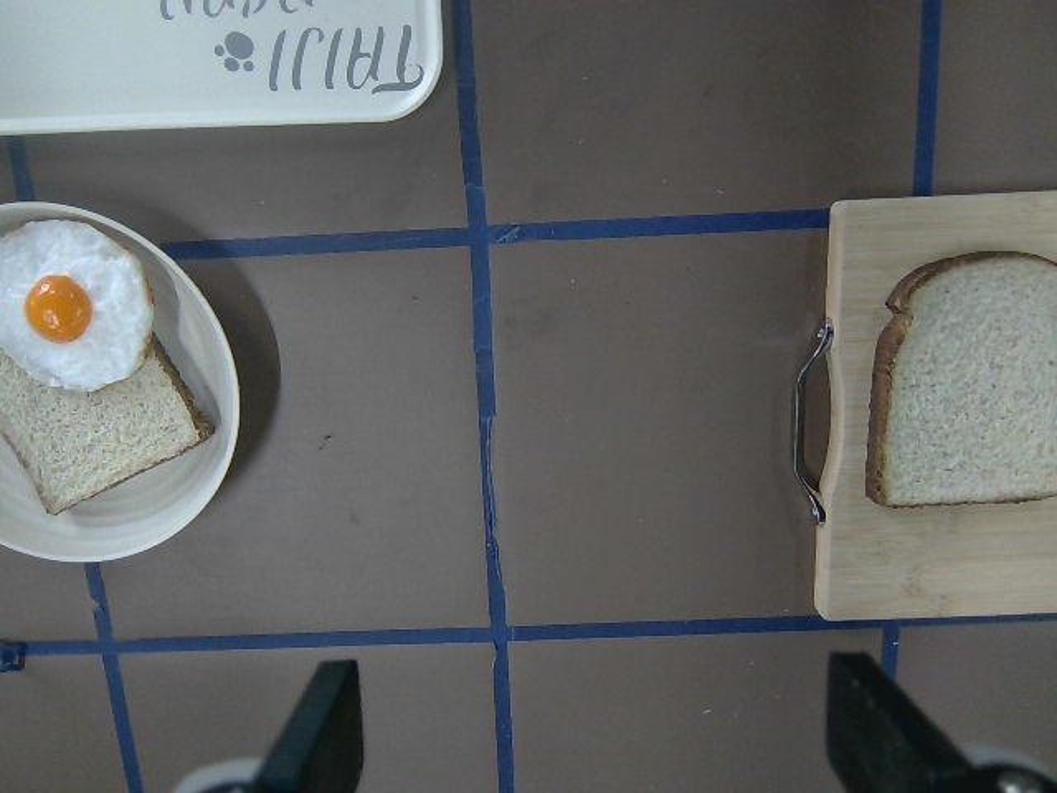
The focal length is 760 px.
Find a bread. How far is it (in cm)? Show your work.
Location: (963, 395)
Opposite edges: (961, 256), (961, 503)
Apparent span = 503 − 256 = 247 px
Physical span ≈ 13.3 cm
Distance from the camera = focal length × physical span ÷ apparent span = 760 × 13.3 ÷ 247 = 40.9 cm
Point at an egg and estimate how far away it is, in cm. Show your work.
Location: (75, 293)
Opposite edges: (76, 222), (76, 389)
Apparent span = 389 − 222 = 167 px
Physical span ≈ 8.9 cm
Distance from the camera = focal length × physical span ÷ apparent span = 760 × 8.9 ÷ 167 = 40.5 cm
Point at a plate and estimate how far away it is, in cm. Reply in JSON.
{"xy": [123, 521], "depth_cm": 44.2}
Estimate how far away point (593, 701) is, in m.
0.48
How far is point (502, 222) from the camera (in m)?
0.41
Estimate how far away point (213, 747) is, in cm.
48.9
